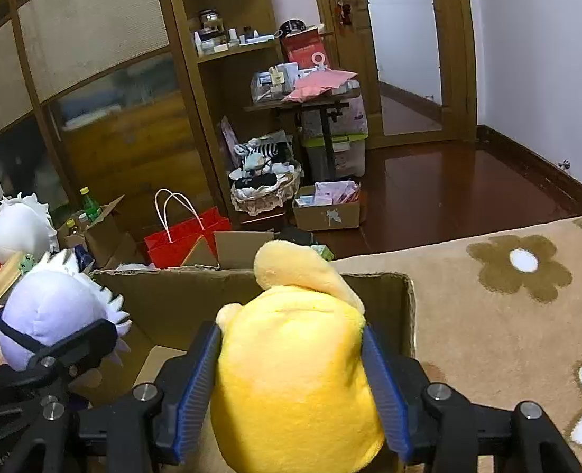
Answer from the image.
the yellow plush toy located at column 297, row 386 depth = 9.5 cm
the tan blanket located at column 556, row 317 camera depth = 21.5 cm
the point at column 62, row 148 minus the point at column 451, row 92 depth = -50.7 cm
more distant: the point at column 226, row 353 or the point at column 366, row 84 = The point at column 366, row 84
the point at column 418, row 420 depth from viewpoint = 6.4 cm
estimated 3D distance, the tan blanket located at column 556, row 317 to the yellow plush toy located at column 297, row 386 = 26.7 cm
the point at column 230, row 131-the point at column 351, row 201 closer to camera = The point at column 351, row 201
